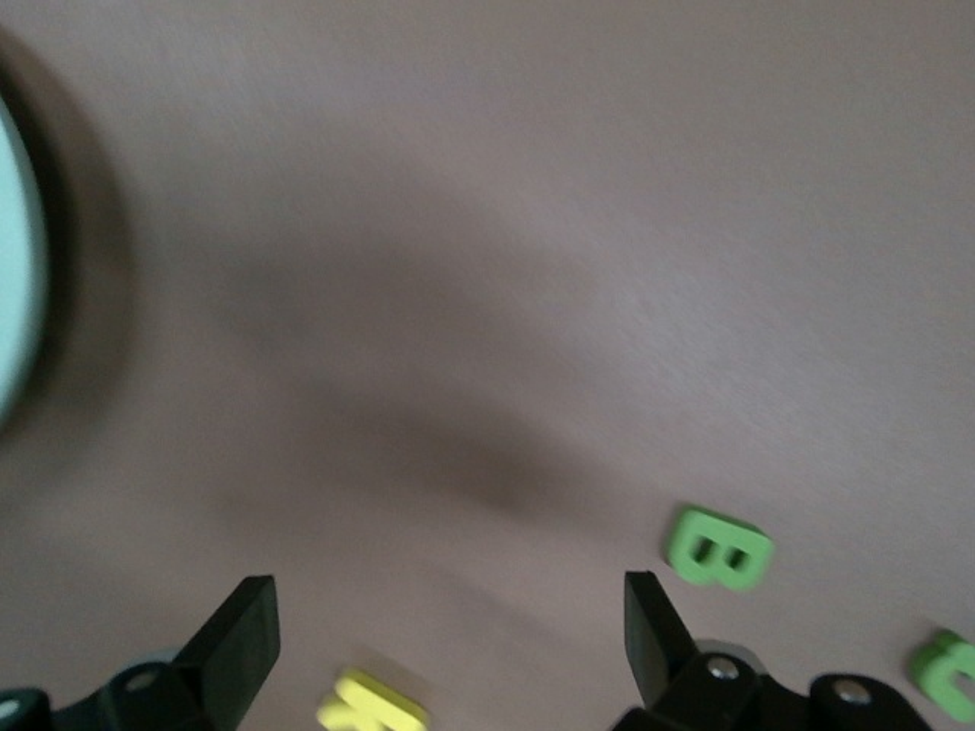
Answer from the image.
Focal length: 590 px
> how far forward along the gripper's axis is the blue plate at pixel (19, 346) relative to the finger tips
Estimated 4.0 centimetres.
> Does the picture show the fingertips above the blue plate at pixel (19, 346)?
No.
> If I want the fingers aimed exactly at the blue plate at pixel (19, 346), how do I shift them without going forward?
Move 14.7 centimetres left and 6.3 centimetres up to align with the blue plate at pixel (19, 346).
